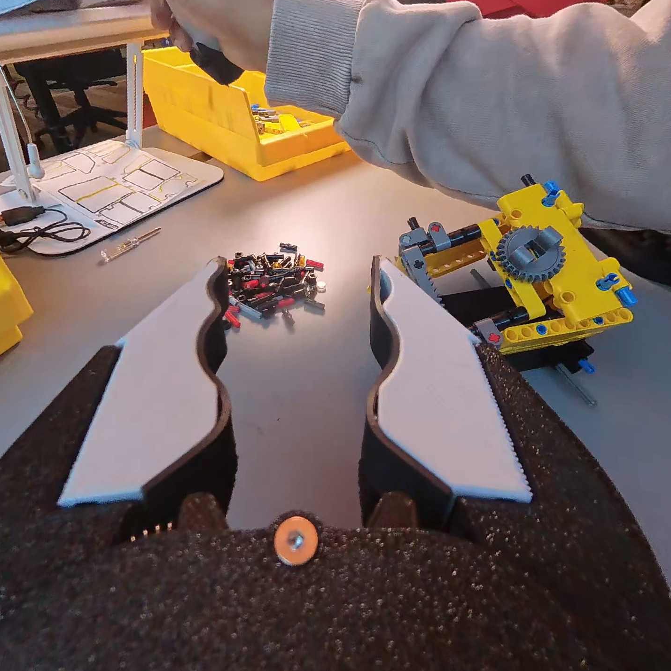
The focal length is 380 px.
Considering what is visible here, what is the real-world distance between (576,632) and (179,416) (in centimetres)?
6.6

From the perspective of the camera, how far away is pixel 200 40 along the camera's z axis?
0.813 feet

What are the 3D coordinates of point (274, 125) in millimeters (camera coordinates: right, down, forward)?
(-94, -323, 543)

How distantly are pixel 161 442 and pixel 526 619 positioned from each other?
5.9 centimetres

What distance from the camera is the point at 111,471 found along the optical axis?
64 mm

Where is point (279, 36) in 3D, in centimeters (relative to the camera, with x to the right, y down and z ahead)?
(-3.5, -18.8, 21.8)

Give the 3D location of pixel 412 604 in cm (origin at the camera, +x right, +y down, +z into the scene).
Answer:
(0.9, 3.2, 5.0)

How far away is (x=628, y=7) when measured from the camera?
234.7 centimetres

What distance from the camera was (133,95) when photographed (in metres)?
0.386

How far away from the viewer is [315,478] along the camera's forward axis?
0.203 metres

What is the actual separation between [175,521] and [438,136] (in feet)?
0.853

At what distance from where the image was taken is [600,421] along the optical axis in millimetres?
237

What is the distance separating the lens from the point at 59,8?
0.818 ft

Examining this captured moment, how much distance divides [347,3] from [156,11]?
145 millimetres

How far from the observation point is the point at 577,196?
252mm

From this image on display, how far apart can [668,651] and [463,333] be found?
6.2 centimetres

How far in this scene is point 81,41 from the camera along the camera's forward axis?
0.274 meters

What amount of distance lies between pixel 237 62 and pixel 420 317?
0.263m
